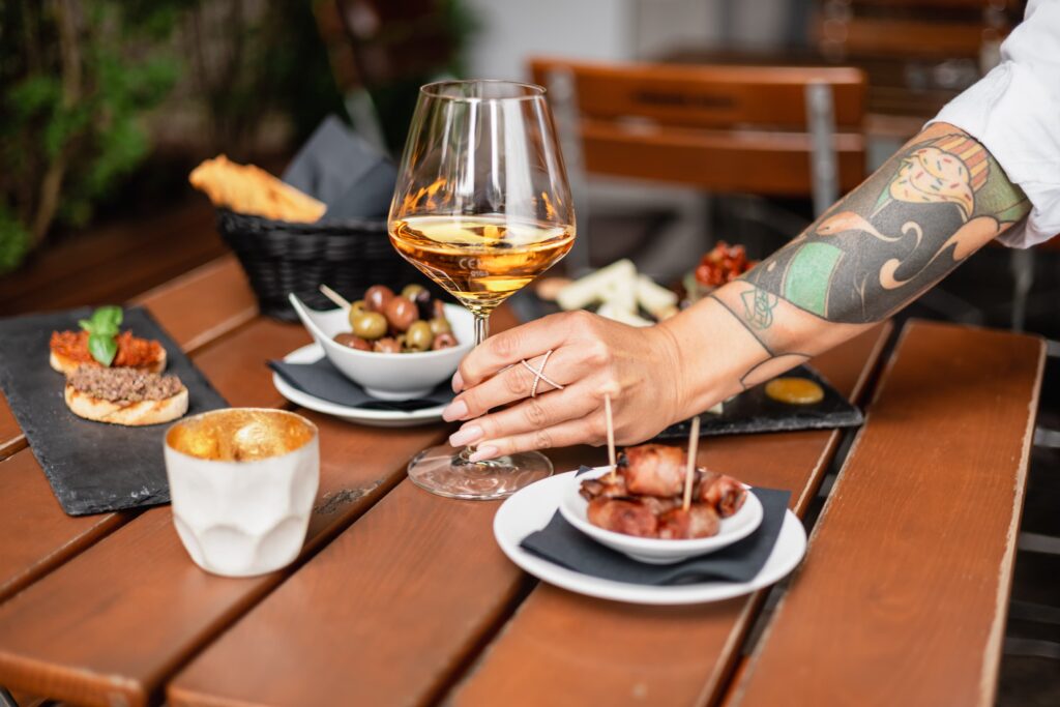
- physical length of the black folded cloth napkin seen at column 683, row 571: 123 mm
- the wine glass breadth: 97 mm
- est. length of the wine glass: 222 mm
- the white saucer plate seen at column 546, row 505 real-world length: 144 mm
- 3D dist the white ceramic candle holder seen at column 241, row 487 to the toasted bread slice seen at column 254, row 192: 480 mm
